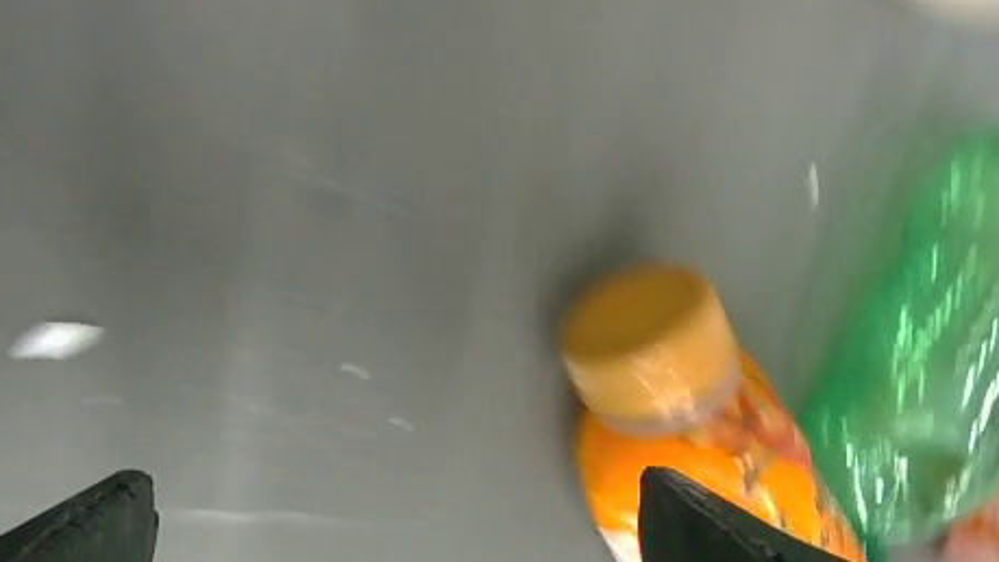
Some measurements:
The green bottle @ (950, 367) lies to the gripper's right.
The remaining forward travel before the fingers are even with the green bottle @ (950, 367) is 8.3 cm.
